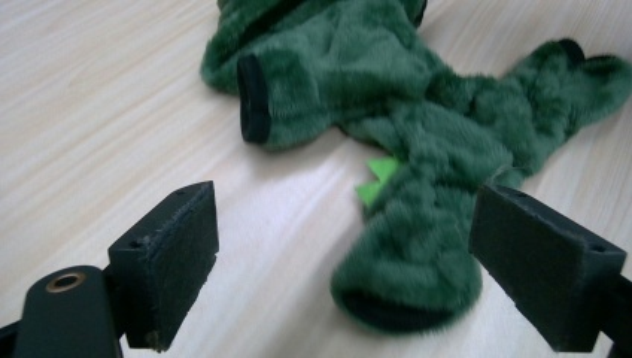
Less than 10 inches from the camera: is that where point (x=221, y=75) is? yes
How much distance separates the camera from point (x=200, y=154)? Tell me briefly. The range from the camera to point (x=200, y=154) is 7.9 inches.
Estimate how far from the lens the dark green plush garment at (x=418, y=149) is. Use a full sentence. The estimated depth of the dark green plush garment at (x=418, y=149) from the camera is 7.0 inches.
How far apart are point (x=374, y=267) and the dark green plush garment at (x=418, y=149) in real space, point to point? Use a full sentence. The straight-line distance between point (x=374, y=267) and the dark green plush garment at (x=418, y=149) is 2.8 inches.
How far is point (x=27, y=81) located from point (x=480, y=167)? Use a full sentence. Point (x=480, y=167) lies at a distance from point (x=27, y=81) of about 12.0 inches.
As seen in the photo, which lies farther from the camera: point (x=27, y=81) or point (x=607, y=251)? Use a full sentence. Of point (x=27, y=81) and point (x=607, y=251), the more remote from the camera is point (x=27, y=81).
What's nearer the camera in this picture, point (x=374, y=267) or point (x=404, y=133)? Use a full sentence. Out of point (x=374, y=267) and point (x=404, y=133), closest to the camera is point (x=374, y=267).
